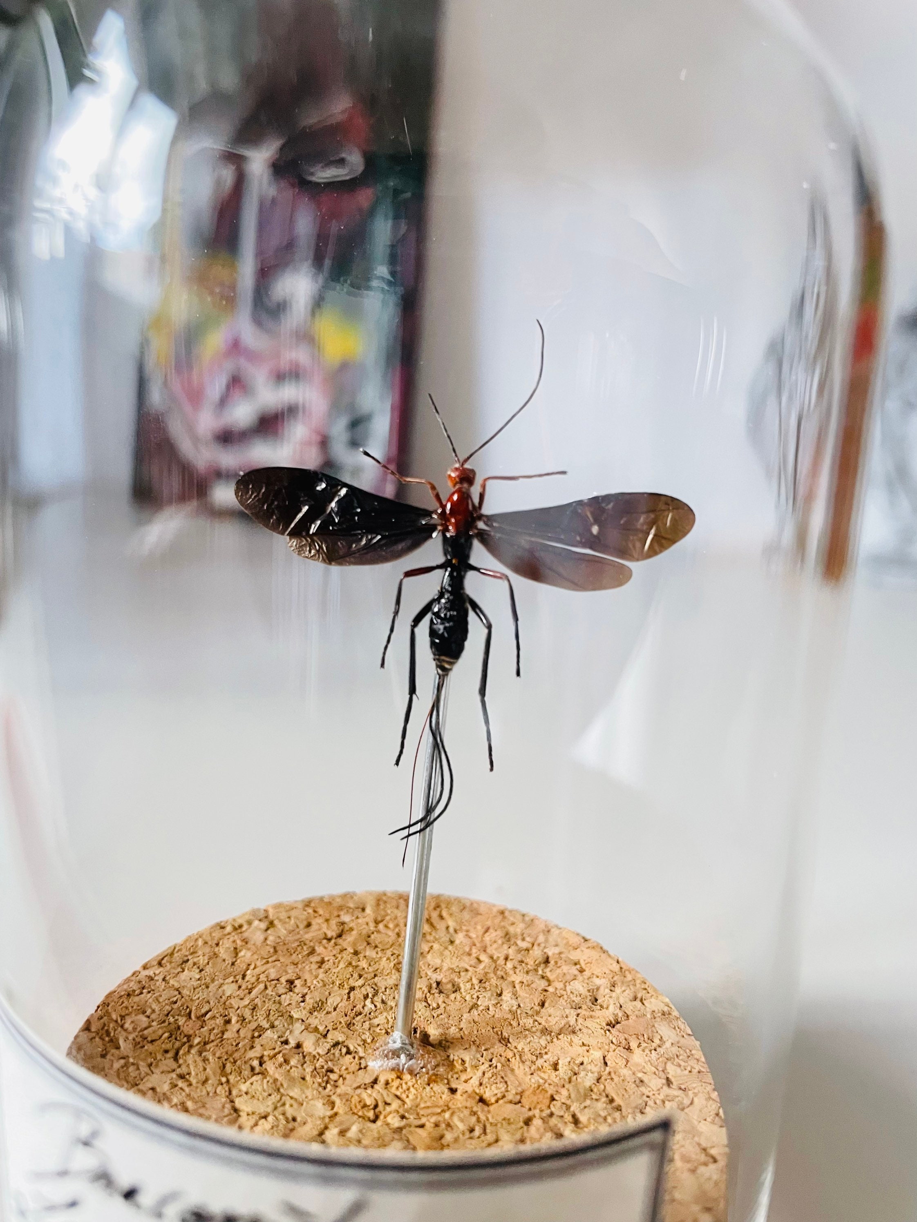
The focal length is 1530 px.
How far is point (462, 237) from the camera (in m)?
0.12
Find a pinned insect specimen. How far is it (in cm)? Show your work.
Position in the image: (456, 525)
Edge pixels: (377, 1062), (542, 329)
Size in pixels = √((542 − 377)² + (1062 − 329)²) = 751 px
Real size ≈ 5.4 cm
Distance from the camera = focal length × real size ÷ size in pixels = 1530 × 5.4 ÷ 751 = 11.0 cm
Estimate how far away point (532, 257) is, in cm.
11.8
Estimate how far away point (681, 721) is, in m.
0.13
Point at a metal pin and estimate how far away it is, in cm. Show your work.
Position in the image: (413, 933)
Edge pixels: (399, 1068), (446, 676)
Size in pixels = √((446 − 399)² + (1068 − 676)²) = 395 px
Real size ≈ 2.9 cm
Distance from the camera = focal length × real size ÷ size in pixels = 1530 × 2.9 ÷ 395 = 11.2 cm
